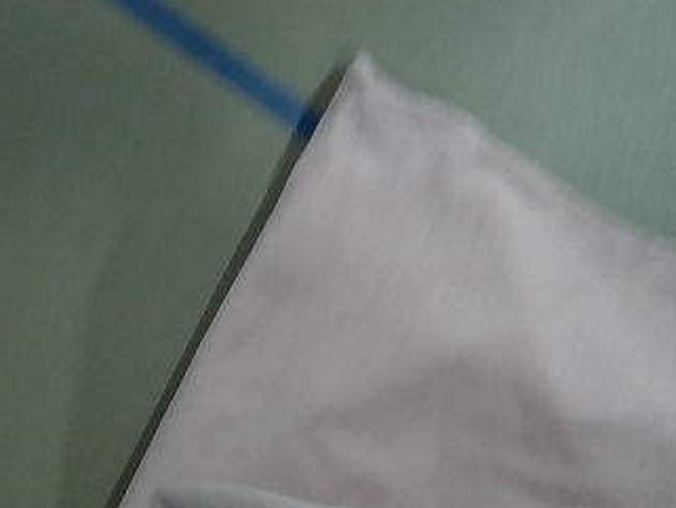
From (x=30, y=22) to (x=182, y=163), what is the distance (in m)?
0.059

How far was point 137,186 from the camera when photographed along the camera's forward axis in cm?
27.9

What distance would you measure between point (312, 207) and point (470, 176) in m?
0.055

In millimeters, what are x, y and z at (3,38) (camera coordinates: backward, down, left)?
(-274, -61, 95)

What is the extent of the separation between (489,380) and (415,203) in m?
0.058

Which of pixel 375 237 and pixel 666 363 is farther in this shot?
pixel 666 363

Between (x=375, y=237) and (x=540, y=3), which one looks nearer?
(x=375, y=237)

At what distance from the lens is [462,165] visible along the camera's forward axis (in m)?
0.312

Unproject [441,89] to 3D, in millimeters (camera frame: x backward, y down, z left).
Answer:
(-315, -53, -34)

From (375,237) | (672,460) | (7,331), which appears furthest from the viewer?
(672,460)

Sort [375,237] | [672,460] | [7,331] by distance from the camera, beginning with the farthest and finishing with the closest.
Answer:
[672,460]
[375,237]
[7,331]

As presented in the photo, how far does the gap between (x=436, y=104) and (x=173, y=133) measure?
0.086 meters

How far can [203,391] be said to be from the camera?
275 millimetres

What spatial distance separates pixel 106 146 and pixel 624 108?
0.177 m

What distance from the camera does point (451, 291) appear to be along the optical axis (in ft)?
0.991

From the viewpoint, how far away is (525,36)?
12.93 inches

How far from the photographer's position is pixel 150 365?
27.4 cm

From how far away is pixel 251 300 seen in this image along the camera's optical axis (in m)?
0.282

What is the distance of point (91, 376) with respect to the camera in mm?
268

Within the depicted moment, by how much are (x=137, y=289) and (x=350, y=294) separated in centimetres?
6.2

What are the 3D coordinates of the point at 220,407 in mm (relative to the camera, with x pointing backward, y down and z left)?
(-276, 42, 33)

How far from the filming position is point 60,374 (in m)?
0.266

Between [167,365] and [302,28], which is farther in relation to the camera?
[302,28]
